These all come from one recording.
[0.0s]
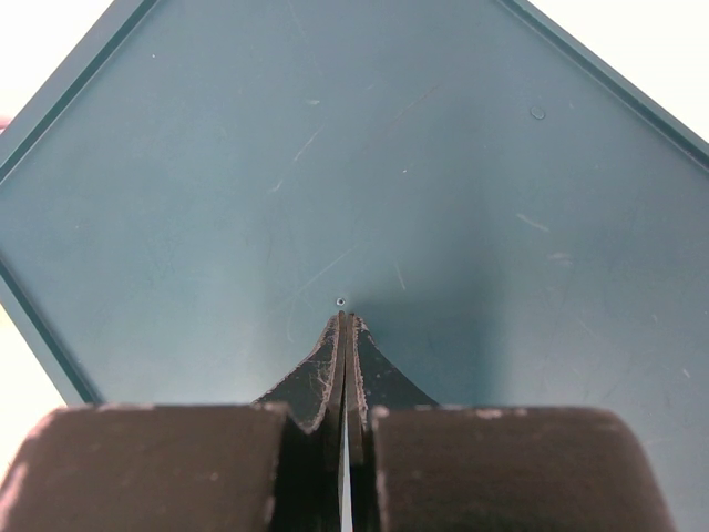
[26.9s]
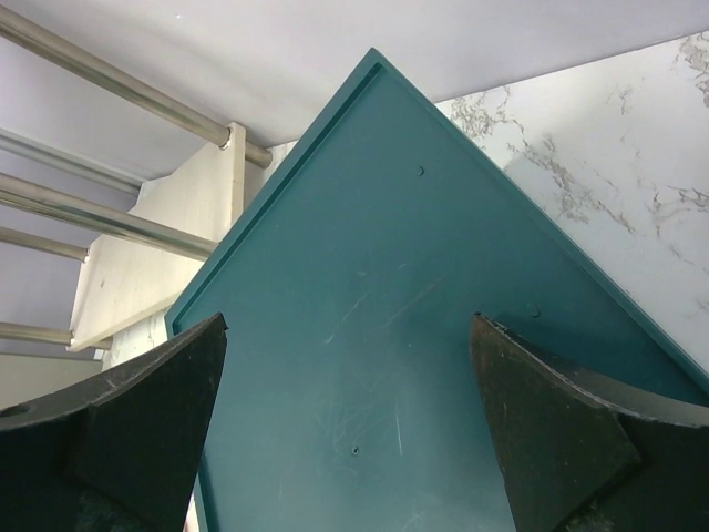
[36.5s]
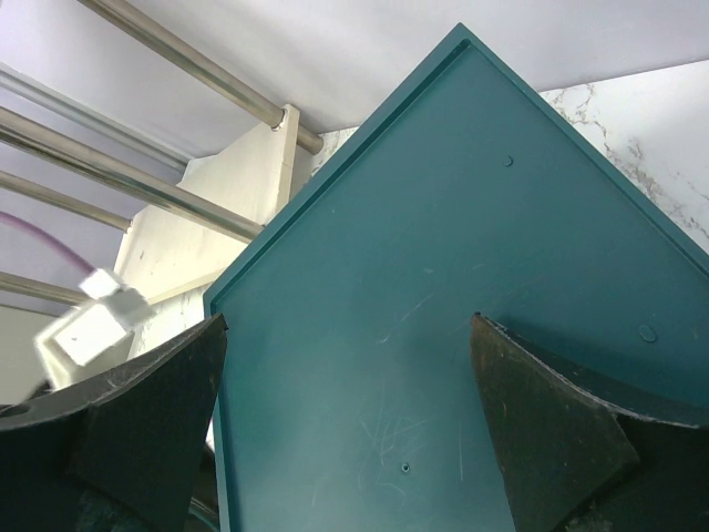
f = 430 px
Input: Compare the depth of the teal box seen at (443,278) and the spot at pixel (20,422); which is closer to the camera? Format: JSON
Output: {"result": "spot at pixel (20,422)"}
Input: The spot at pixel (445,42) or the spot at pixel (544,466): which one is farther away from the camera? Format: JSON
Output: {"result": "spot at pixel (445,42)"}
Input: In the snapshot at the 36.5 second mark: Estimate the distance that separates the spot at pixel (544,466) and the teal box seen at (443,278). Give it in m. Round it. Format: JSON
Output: {"result_m": 0.09}
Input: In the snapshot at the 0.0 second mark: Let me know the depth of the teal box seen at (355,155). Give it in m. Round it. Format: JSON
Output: {"result_m": 0.16}
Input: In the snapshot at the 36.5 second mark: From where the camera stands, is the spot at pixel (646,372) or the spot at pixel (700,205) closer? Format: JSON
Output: {"result": "spot at pixel (646,372)"}
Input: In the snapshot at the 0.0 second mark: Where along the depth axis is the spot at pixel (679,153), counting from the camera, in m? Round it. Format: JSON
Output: {"result_m": 0.13}
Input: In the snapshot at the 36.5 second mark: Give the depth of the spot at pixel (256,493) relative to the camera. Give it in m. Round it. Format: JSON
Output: {"result_m": 0.21}
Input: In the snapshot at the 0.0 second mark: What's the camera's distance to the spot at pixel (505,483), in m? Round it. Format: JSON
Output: {"result_m": 0.03}
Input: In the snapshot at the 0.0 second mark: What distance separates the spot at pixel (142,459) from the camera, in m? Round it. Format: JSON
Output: {"result_m": 0.03}
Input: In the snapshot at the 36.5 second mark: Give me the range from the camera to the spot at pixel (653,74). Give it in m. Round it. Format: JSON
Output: {"result_m": 0.30}
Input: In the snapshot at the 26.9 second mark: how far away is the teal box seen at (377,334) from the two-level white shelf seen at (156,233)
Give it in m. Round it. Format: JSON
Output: {"result_m": 0.32}
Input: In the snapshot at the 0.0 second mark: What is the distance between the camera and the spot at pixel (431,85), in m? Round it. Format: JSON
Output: {"result_m": 0.15}
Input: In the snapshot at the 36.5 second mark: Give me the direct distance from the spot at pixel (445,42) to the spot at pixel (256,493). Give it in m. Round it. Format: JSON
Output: {"result_m": 0.24}
